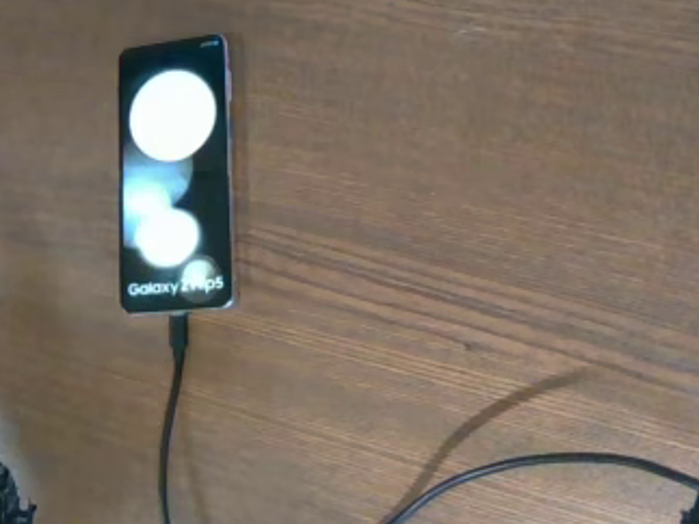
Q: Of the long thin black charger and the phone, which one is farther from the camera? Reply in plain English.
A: Looking at the phone and the long thin black charger, the one further back is the phone.
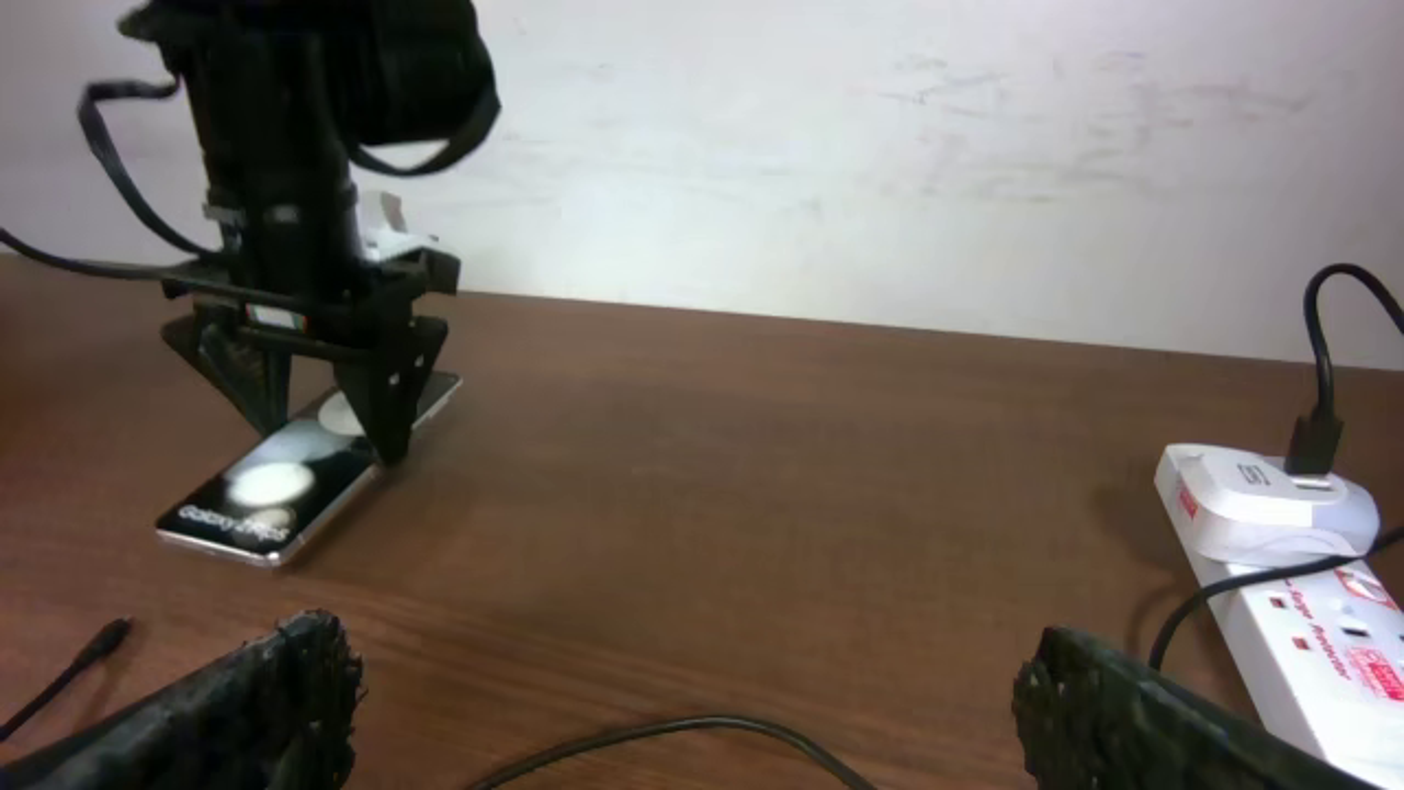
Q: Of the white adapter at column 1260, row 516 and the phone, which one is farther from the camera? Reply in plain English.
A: Looking at the phone and the white adapter at column 1260, row 516, the one further back is the phone.
